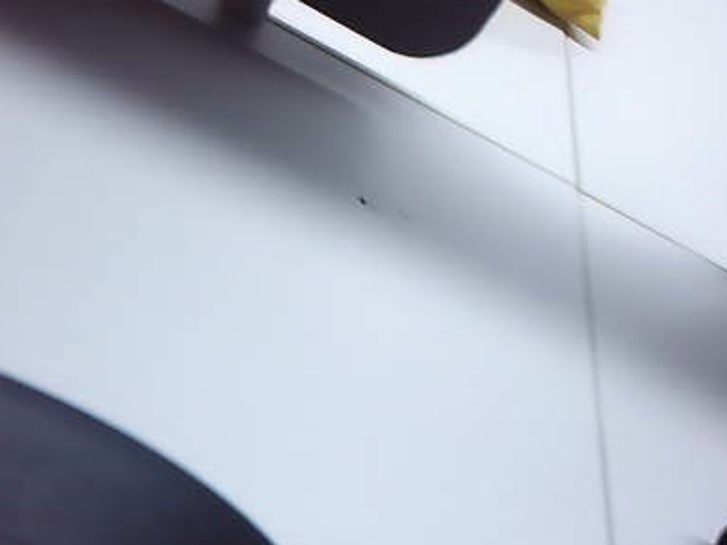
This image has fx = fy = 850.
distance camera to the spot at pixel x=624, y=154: 529 mm
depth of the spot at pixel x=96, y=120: 327 mm
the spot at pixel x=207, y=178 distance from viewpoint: 335 mm
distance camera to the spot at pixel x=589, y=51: 607 mm
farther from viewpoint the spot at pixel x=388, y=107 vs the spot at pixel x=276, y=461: the spot at pixel x=388, y=107
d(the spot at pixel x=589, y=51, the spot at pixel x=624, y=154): 114 mm
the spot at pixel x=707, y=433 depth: 383 mm
